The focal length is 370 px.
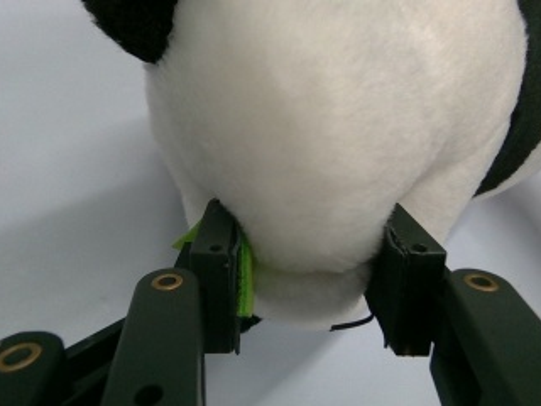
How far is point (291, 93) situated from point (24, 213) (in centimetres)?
10.2

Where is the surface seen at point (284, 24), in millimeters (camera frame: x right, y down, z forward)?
(3, -36, 73)

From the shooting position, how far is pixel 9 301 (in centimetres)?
11.1

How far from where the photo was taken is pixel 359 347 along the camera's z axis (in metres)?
0.17

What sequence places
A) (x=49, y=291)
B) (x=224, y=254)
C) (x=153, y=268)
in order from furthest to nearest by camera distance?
(x=153, y=268)
(x=49, y=291)
(x=224, y=254)

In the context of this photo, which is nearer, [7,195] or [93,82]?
[7,195]

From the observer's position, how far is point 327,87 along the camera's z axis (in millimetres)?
78

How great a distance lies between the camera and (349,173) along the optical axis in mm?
71

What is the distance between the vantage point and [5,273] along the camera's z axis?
0.11 meters

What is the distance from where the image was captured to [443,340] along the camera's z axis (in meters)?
0.07

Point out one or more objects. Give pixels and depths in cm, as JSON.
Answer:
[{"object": "green tag", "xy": [245, 274], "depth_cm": 8.5}, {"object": "white fur", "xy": [333, 127], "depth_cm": 7.9}]

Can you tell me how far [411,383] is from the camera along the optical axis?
0.18m

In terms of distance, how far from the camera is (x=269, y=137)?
0.07 metres

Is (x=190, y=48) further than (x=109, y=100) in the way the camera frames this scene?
No

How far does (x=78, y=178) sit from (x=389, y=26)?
0.385 feet

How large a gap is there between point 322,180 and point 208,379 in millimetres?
95

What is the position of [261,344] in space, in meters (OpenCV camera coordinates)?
(-0.004, 0.056, 0.146)

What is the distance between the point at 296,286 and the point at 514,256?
0.865 ft
